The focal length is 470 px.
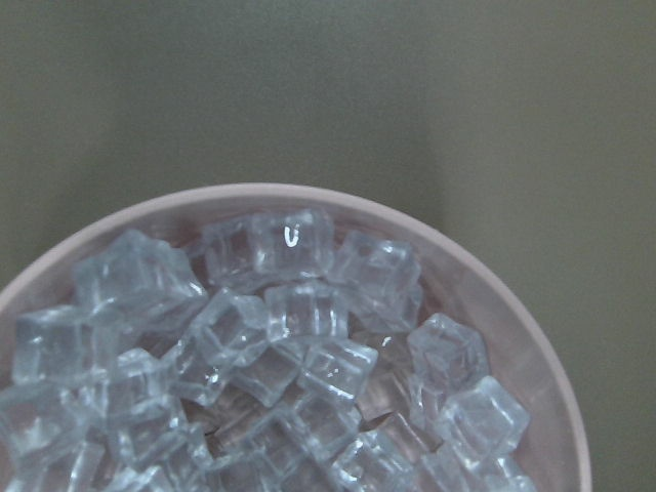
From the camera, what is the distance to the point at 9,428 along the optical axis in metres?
0.158

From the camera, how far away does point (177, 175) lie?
223mm

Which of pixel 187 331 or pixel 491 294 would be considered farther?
pixel 491 294

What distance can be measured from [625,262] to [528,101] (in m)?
0.096

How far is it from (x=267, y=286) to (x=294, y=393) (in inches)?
1.90

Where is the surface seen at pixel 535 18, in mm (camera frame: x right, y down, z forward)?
(99, -108, 226)

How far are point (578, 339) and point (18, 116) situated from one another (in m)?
0.291

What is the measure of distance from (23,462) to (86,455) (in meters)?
0.020

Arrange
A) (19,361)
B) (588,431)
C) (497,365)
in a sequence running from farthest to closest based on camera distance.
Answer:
(588,431) > (497,365) > (19,361)

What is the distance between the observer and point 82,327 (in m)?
0.159

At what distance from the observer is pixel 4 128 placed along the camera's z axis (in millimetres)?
216

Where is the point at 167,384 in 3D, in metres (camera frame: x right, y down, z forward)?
(-0.060, 0.052, 0.175)

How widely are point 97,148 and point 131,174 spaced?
0.063ft

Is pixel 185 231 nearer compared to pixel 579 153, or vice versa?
pixel 185 231

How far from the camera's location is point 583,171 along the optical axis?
0.771 feet

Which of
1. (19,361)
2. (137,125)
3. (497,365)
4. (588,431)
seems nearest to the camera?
(19,361)

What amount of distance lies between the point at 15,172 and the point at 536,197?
0.248 meters

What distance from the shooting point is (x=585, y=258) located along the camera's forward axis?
239 millimetres

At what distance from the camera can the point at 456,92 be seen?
0.746 feet

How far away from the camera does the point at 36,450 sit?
0.530ft

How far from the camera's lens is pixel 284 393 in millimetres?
189

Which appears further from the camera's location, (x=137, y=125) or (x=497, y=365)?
(x=137, y=125)

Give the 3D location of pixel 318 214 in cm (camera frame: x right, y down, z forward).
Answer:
(-0.4, -1.0, 15.6)
